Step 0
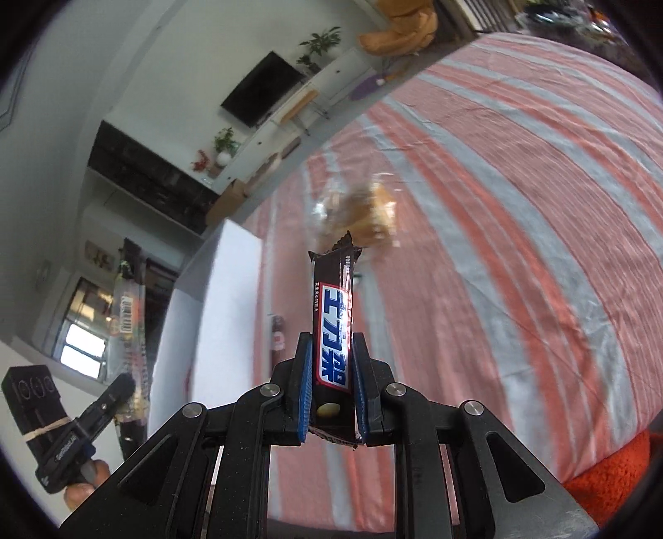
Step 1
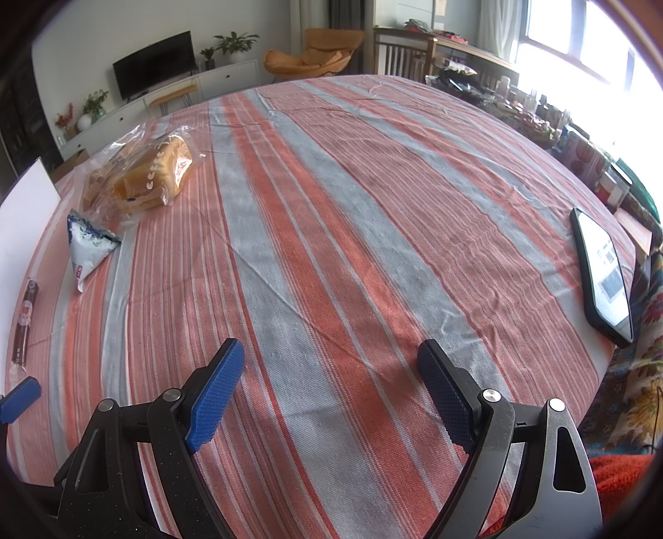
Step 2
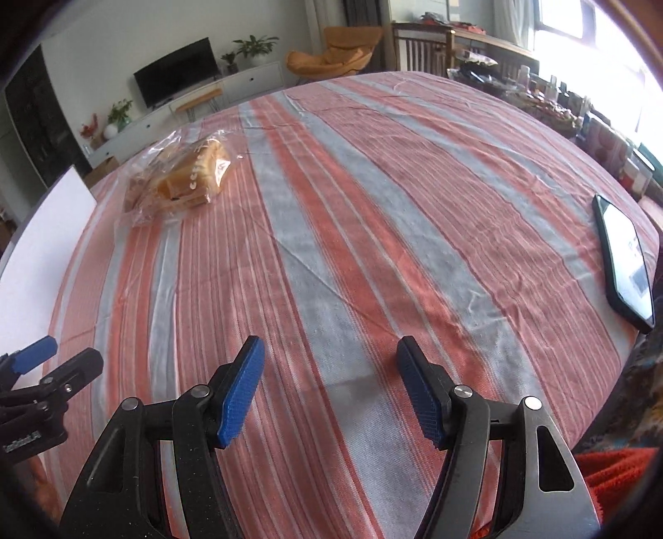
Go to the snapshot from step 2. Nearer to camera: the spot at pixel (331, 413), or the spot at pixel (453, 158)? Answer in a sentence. Of the spot at pixel (331, 413) and the spot at pixel (453, 158), the lower depth value goes to the spot at pixel (331, 413).
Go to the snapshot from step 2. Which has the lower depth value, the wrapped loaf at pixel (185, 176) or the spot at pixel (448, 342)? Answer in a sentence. In the depth comparison of the wrapped loaf at pixel (185, 176) and the spot at pixel (448, 342), the closer one is the spot at pixel (448, 342).
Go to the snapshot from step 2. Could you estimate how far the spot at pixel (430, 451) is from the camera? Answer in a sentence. Relative to the camera, the spot at pixel (430, 451) sits at a depth of 88 millimeters.
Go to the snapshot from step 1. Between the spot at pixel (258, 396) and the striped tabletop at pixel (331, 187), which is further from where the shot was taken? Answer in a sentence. Checking the striped tabletop at pixel (331, 187) against the spot at pixel (258, 396), the farther from the camera turns out to be the striped tabletop at pixel (331, 187).
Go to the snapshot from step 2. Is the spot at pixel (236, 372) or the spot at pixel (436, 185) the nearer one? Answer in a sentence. Of the spot at pixel (236, 372) and the spot at pixel (436, 185), nearest the camera position is the spot at pixel (236, 372).
